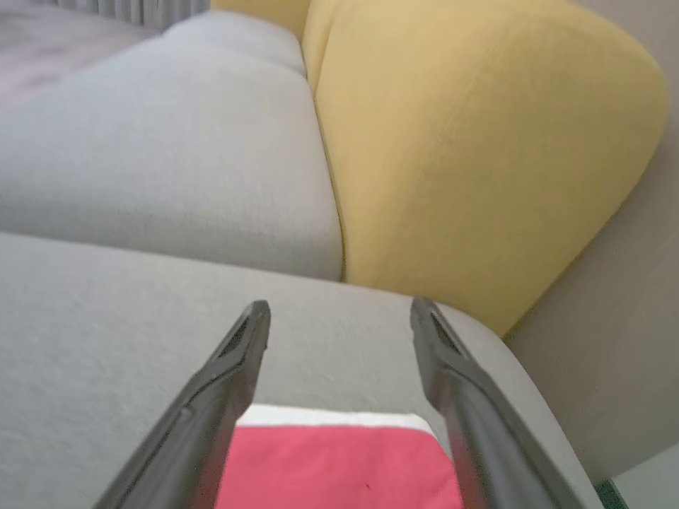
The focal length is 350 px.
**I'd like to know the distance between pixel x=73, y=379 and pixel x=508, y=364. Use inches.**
15.5 inches

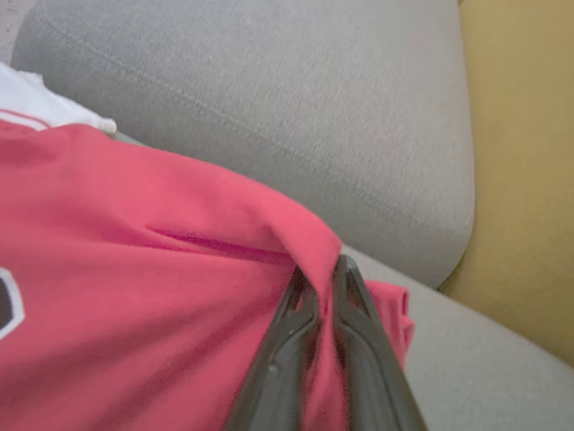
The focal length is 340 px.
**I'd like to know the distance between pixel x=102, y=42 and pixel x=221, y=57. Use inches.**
4.2 inches

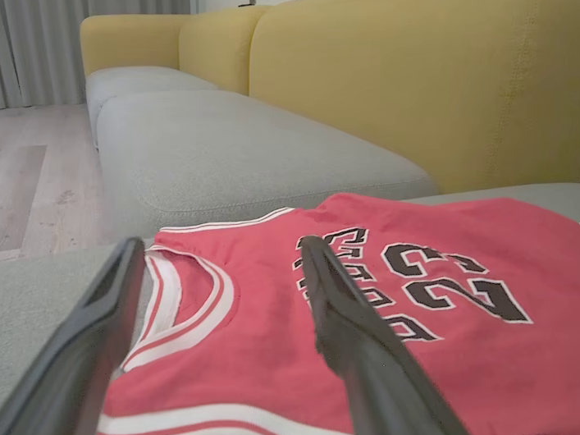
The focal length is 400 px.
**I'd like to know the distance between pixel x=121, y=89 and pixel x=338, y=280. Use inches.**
65.7 inches

